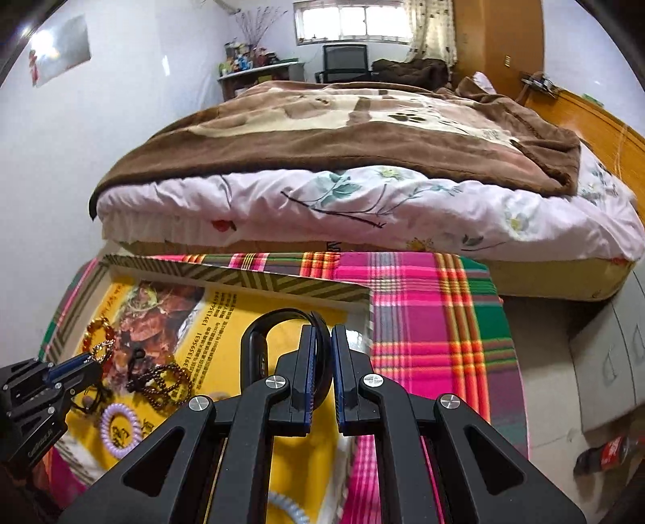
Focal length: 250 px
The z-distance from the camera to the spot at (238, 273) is 19 centimeters.
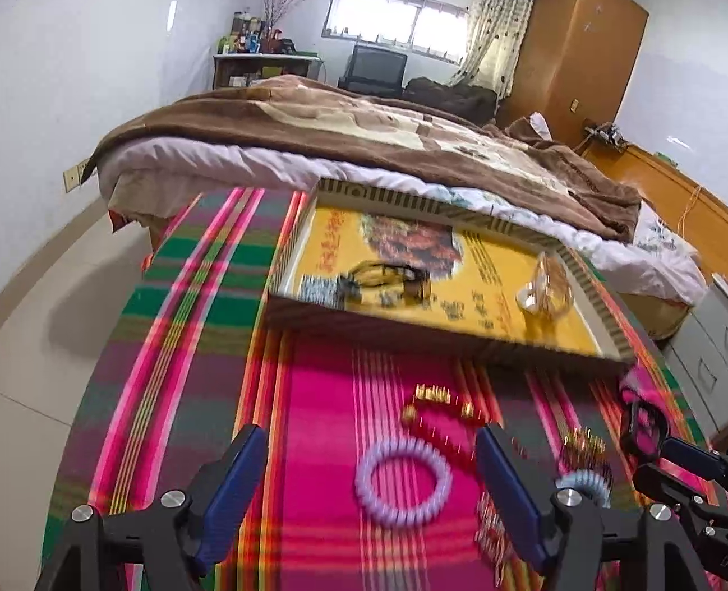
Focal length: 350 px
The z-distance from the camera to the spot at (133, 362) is 19 centimeters.
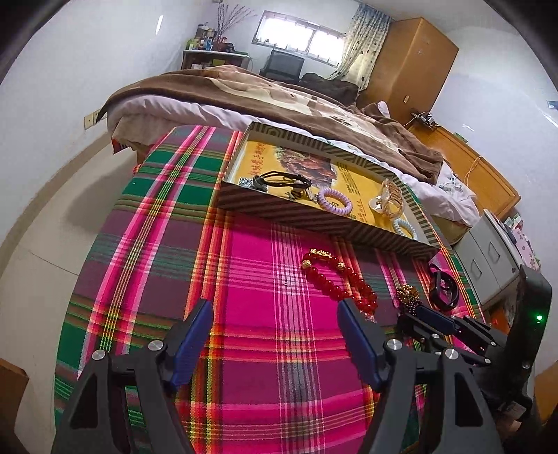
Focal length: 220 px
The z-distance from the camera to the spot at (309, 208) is 21 centimeters.
